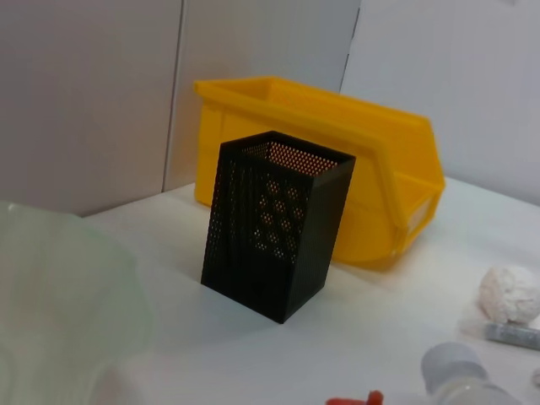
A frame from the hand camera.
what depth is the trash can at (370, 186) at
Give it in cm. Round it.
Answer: 41 centimetres
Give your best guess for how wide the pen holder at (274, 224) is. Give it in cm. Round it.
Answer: 10 centimetres
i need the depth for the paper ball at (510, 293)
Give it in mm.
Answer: 386 millimetres
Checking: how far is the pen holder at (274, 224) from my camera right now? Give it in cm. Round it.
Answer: 33 centimetres
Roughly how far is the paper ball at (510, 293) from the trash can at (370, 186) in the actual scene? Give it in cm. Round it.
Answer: 13 centimetres
